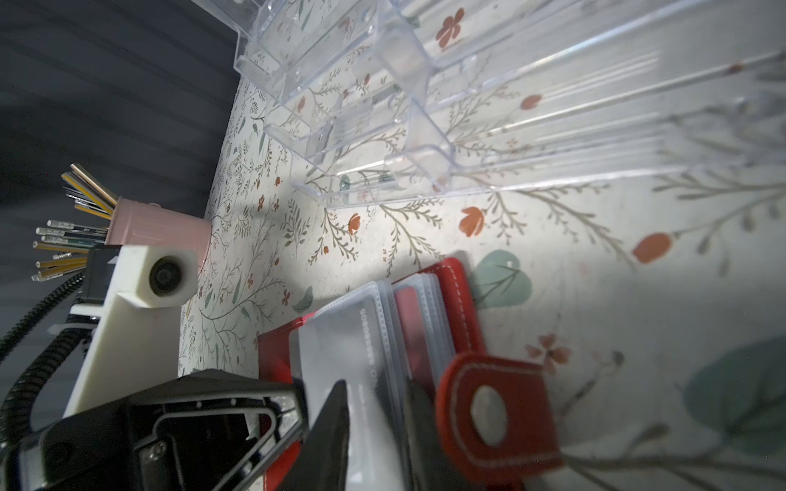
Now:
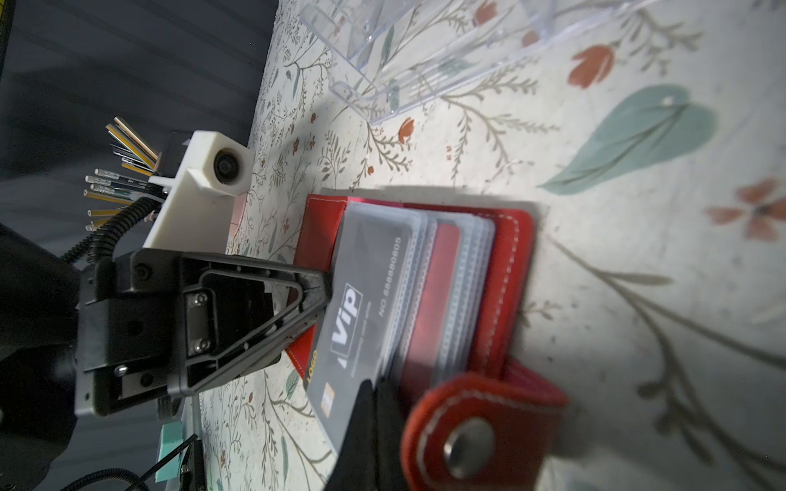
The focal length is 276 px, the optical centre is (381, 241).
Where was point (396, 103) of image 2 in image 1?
[347, 197]
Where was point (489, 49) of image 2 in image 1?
[412, 181]
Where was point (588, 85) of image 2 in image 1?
[470, 235]
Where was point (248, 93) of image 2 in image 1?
[214, 131]
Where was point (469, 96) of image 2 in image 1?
[399, 212]
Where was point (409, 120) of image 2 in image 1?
[356, 216]
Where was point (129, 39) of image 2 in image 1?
[89, 80]
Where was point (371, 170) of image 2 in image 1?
[326, 249]
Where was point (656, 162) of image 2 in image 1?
[503, 305]
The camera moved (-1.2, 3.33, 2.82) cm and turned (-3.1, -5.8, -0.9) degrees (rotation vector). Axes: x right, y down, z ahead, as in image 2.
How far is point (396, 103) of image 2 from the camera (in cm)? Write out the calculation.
In image 1: (347, 197)
Lens distortion: small, but non-square pixels can throw off triangulation
Depth ≈ 14.8 cm
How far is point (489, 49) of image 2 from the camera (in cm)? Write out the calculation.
In image 1: (412, 181)
Lens distortion: small, but non-square pixels can throw off triangulation
Depth ≈ 10.5 cm
